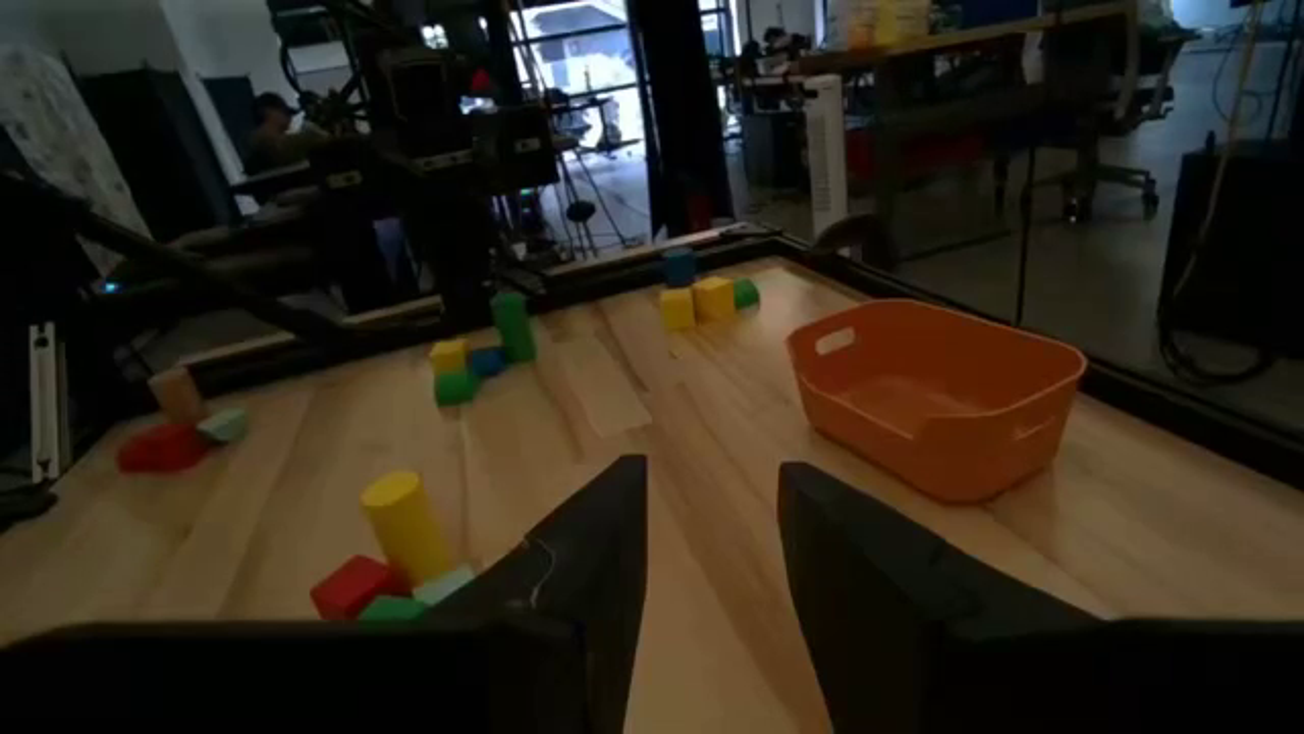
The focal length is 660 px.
Measuring horizontal pixel position from the image's left edge, is the yellow cube @ (714, 292) farther from that edge than the yellow block @ (396, 506)?
Answer:
Yes.
For the slowest grab of the yellow block @ (396, 506), should the gripper parked at the right or left edge of the picture be used?
Answer:
Right.
In a camera frame with z pointing forward, is the z-offset from the red block @ (363, 580) to the yellow cube @ (714, 292) negative or positive?
Answer:
Positive.
Sweeping a ruler's edge top-to-bottom across the picture, which object does it meet first, the yellow block @ (396, 506) or the yellow cube @ (714, 292)?
Answer:
The yellow cube.
After rotating the image 360 degrees, does the red block @ (363, 580) appear to the left of the yellow cube @ (714, 292)?
Answer:
Yes.
After a horizontal flip (left swapped with right), which half of the image would the red block @ (363, 580) be in, right or left?
Answer:
Right.
